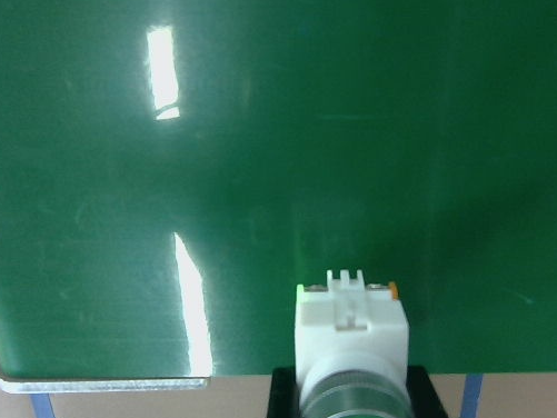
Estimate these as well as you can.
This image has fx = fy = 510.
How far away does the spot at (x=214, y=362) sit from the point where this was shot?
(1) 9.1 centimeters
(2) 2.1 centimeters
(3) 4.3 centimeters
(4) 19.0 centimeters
4
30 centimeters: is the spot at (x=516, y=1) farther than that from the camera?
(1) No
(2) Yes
1
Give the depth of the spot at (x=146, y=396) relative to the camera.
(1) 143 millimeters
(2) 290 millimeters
2
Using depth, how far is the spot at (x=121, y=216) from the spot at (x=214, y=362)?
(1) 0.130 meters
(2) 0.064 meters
2
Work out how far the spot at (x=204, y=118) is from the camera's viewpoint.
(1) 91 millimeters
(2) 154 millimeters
2
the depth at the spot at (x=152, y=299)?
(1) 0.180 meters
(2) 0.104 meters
1
